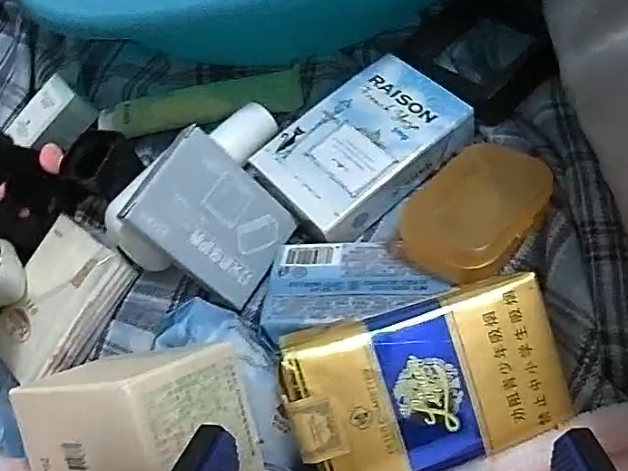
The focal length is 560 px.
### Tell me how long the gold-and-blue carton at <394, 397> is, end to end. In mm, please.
87 millimeters

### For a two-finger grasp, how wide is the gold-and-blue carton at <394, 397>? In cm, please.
5.2 centimeters

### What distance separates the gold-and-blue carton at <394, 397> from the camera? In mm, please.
166 millimeters

